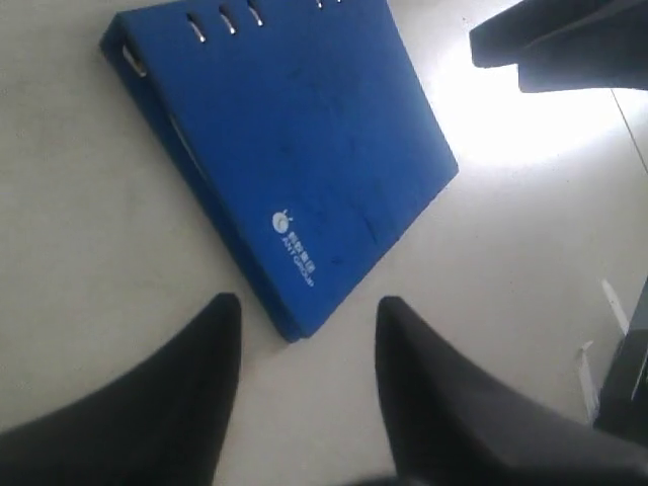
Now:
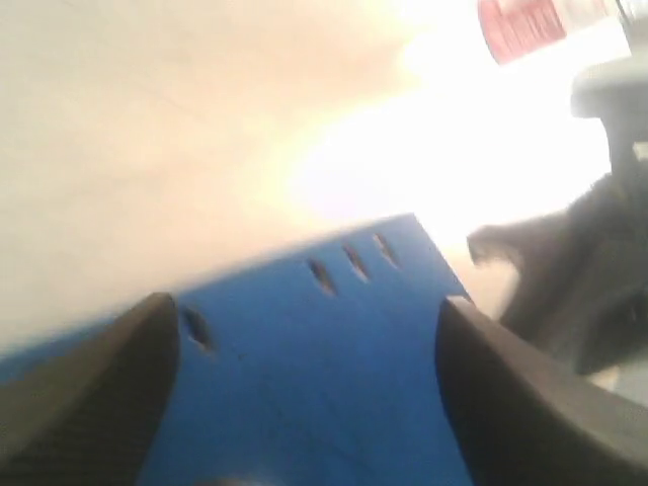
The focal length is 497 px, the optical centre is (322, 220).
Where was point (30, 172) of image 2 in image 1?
out of view
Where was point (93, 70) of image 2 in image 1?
out of view
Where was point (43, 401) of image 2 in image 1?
on the gripper
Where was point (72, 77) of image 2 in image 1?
out of view
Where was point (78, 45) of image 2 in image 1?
out of view
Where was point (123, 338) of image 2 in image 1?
on the gripper
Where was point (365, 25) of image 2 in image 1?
out of view
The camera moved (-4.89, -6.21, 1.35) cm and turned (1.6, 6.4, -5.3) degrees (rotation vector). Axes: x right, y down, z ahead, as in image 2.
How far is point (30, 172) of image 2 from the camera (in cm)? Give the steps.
In image 1: out of view, so can't triangulate
Depth by eye ~ 14.9 cm
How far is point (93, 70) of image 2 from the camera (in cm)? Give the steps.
In image 1: out of view, so can't triangulate
Depth by eye ~ 17.3 cm
